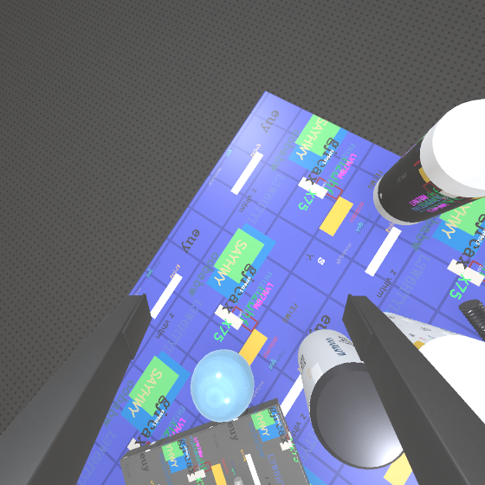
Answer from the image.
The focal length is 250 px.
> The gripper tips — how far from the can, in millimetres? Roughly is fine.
about 109 mm
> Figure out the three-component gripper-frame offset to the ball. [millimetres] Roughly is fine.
left: 22 mm, down: 143 mm, forward: 48 mm
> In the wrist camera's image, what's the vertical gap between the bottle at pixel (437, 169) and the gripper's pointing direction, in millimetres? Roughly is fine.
up: 47 mm
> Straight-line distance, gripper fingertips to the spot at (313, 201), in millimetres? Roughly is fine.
about 222 mm
